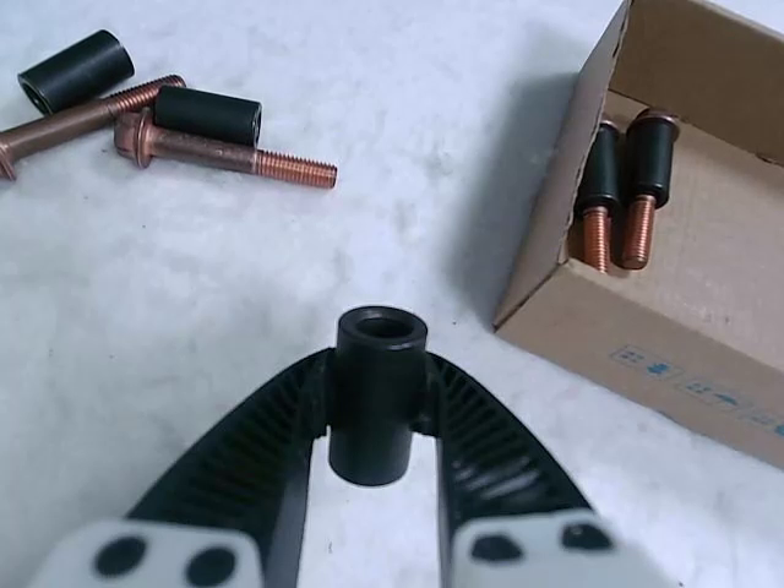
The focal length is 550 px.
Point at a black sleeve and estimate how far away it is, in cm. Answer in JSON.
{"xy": [379, 410], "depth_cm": 11.9}
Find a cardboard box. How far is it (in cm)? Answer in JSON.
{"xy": [638, 332], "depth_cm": 15.1}
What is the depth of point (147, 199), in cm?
19.1
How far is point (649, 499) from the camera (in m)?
0.17
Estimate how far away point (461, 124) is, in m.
0.24
